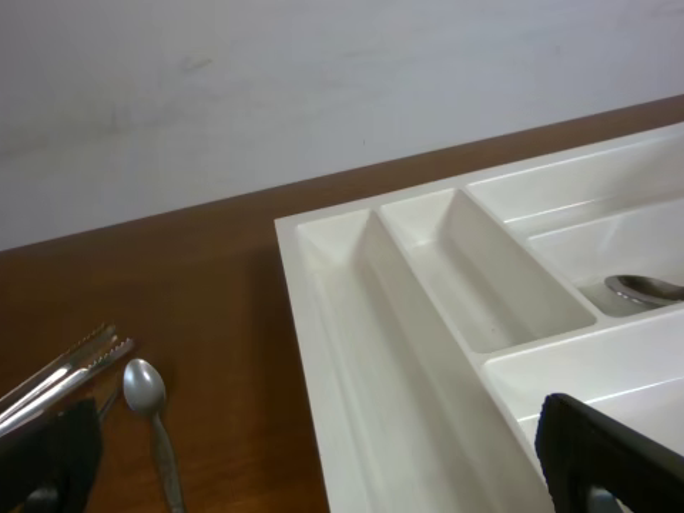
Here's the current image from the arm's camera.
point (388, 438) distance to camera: 28.0 cm
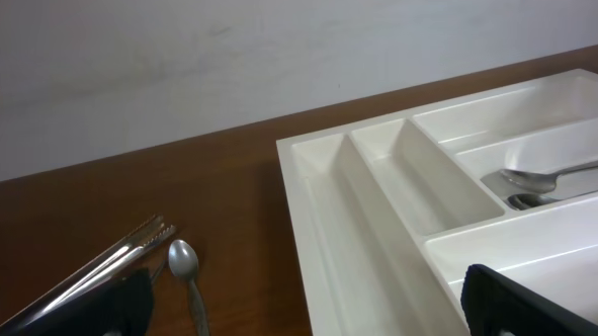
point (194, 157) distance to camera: 55.2 cm
